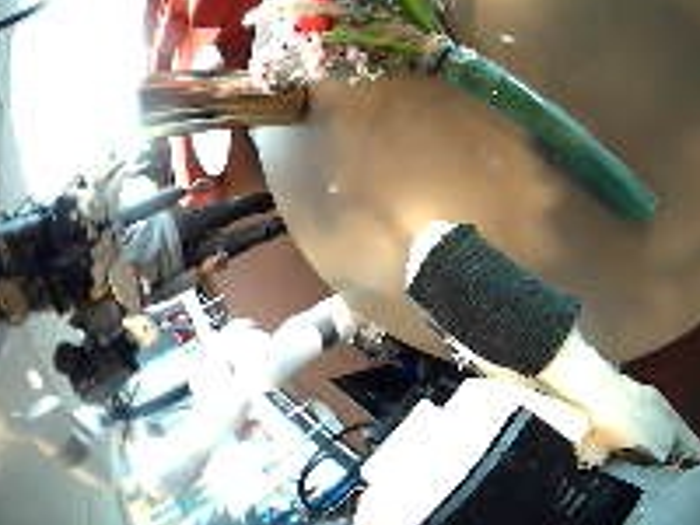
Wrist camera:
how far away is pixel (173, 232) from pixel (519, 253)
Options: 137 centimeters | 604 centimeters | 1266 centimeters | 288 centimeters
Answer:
137 centimeters
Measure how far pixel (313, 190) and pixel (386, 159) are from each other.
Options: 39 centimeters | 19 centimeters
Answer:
19 centimeters
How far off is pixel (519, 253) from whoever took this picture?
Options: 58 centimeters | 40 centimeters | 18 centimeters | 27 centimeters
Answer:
27 centimeters
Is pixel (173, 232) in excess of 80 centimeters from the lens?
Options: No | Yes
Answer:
Yes
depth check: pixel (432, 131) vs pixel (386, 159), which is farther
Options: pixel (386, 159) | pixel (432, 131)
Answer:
pixel (386, 159)
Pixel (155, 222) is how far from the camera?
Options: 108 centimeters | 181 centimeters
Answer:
108 centimeters
